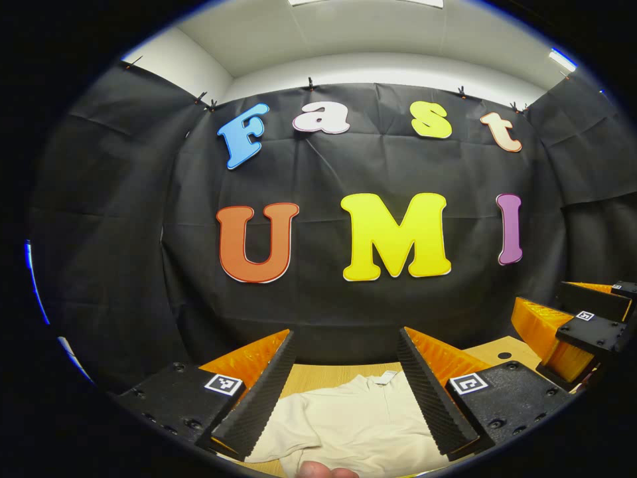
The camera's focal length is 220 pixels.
In terms of distance to the camera, which is greater: the point at (234,372) or the point at (496,129)?
The point at (496,129) is the more distant one.
How far away does the point at (363,368) sit from the point where this was shot? In inches, please.
About 22.5 inches from the camera.
From the camera's point of view, which is nearer: the point at (490,277) or the point at (208,192)?
The point at (490,277), by the look of it.
From where this photo was taken, how far away is the point at (273,270)? In inches, please.
It's about 27.0 inches away.
